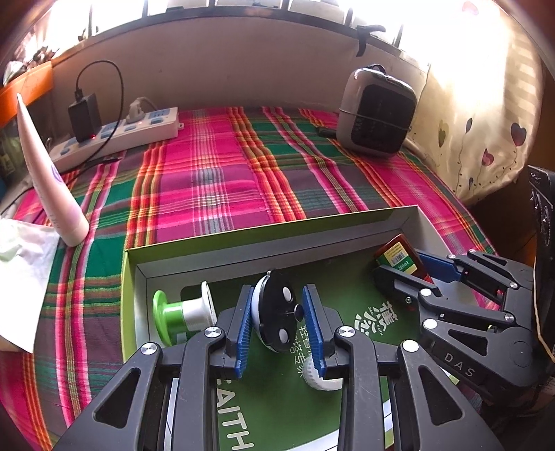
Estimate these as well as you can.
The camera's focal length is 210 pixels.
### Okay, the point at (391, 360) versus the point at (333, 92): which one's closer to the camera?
It's the point at (391, 360).

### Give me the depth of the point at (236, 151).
0.245 m from the camera.

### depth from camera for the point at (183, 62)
I'd say 0.279 m.

